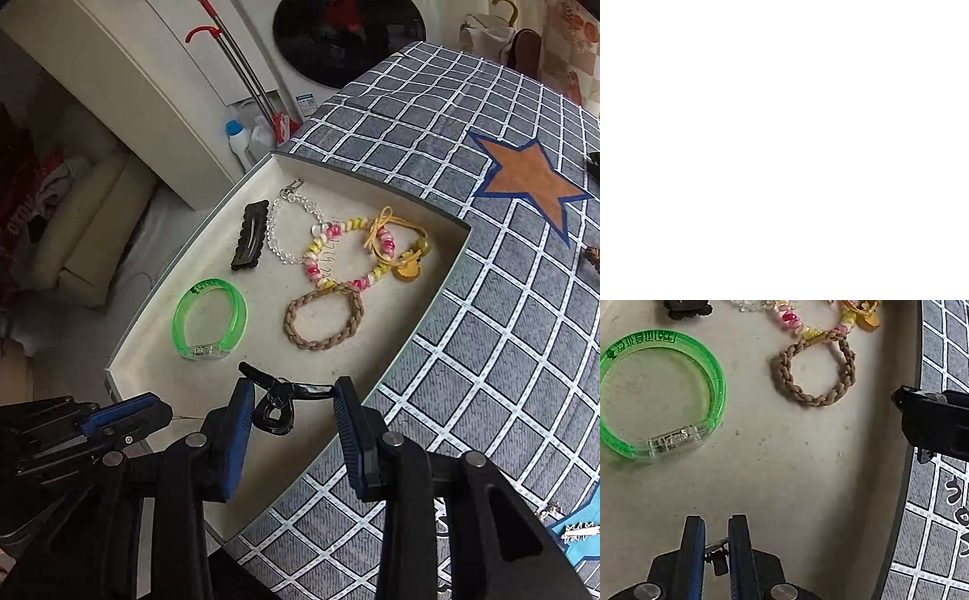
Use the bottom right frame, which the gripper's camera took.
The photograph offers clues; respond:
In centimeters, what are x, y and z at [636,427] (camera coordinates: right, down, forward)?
(-8.1, -1.2, 17.5)

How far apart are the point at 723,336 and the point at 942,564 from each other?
23.2 centimetres

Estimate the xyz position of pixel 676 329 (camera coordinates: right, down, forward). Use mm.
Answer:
(-65, -75, 196)

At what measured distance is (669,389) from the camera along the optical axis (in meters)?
0.19

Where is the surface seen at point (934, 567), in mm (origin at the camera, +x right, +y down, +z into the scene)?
(118, 88, 234)

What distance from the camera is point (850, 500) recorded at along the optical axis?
0.21m

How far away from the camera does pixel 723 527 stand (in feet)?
0.59

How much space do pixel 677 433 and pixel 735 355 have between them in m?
0.06

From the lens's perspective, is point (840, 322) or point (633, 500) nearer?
point (633, 500)

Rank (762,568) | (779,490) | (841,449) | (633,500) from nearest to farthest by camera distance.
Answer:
1. (762,568)
2. (633,500)
3. (779,490)
4. (841,449)

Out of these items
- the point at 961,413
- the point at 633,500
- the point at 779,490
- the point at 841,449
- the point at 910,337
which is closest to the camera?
the point at 961,413

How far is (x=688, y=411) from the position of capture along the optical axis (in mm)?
187

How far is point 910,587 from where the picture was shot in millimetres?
222

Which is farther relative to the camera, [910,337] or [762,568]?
[910,337]

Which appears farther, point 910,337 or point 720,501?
point 910,337

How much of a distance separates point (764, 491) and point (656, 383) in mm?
89

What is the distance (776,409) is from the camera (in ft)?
0.68

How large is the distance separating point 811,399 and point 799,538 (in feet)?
0.28

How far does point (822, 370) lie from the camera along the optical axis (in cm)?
22.7

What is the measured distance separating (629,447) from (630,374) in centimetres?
4.6

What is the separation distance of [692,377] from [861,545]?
0.477 feet

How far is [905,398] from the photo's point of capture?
0.14 meters

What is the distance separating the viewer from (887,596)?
0.21 meters
